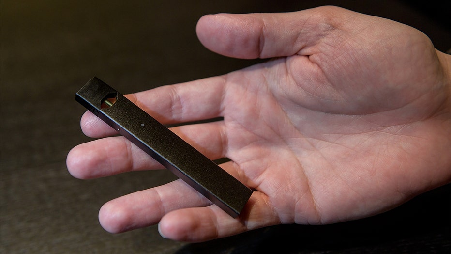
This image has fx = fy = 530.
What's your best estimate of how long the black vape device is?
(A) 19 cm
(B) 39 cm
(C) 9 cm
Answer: C
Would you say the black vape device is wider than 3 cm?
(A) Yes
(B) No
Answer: B
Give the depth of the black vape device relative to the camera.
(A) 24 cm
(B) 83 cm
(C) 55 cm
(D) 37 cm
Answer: A
